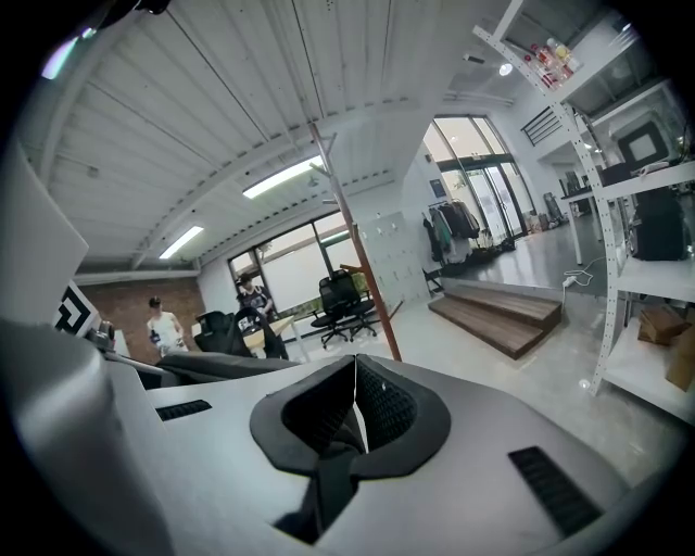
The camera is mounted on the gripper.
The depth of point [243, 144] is 1.38 m.
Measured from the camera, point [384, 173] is 3.27 m away.
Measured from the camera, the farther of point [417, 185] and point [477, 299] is point [417, 185].
